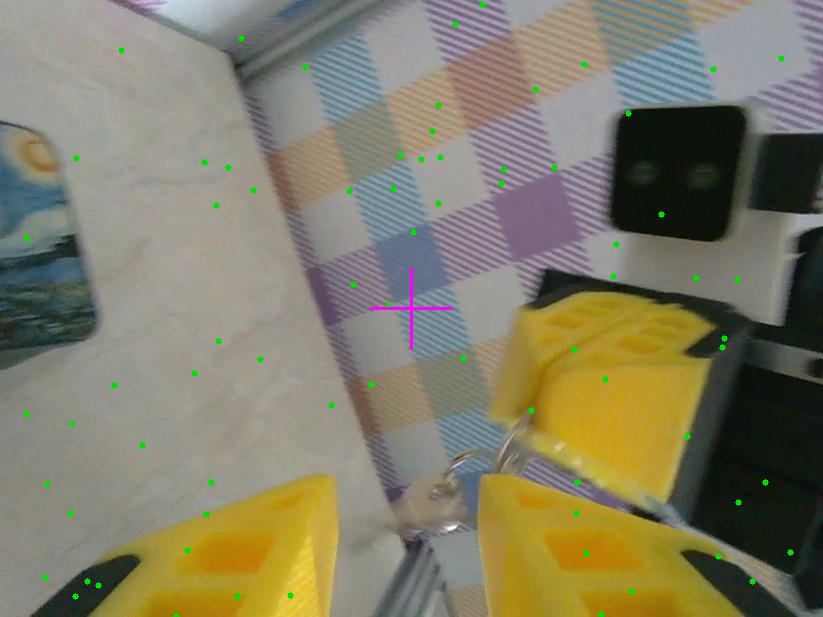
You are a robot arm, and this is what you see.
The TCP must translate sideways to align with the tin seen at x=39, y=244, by 20.3 cm left.
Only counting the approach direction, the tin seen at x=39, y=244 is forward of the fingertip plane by 19.7 cm.
